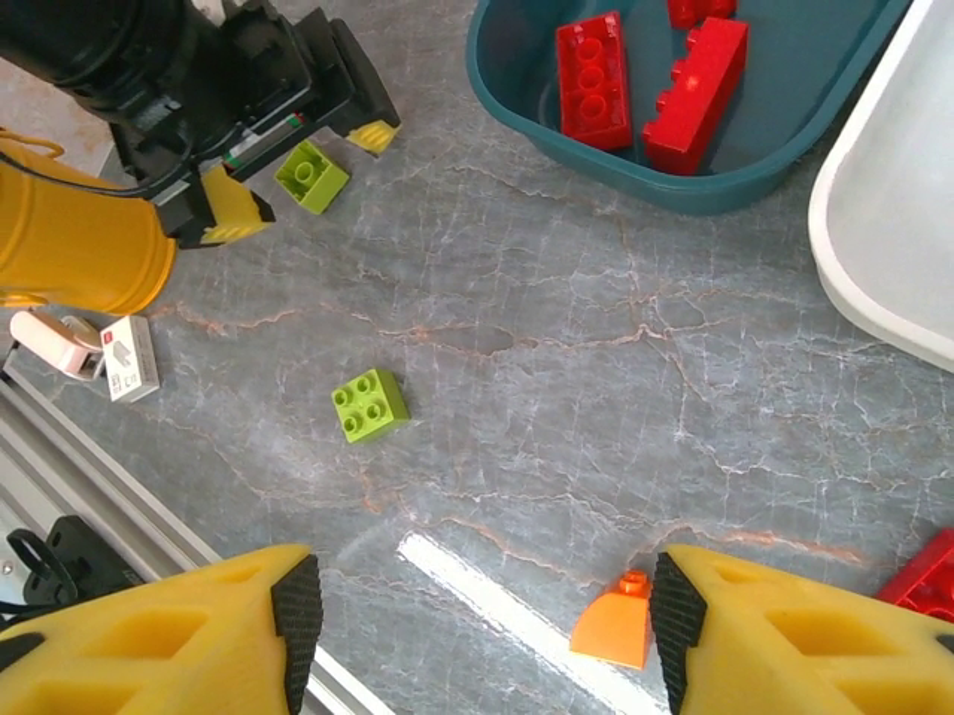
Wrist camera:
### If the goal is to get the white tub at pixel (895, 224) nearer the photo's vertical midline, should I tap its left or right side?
Right

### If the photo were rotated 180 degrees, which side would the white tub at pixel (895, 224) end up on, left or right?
Left

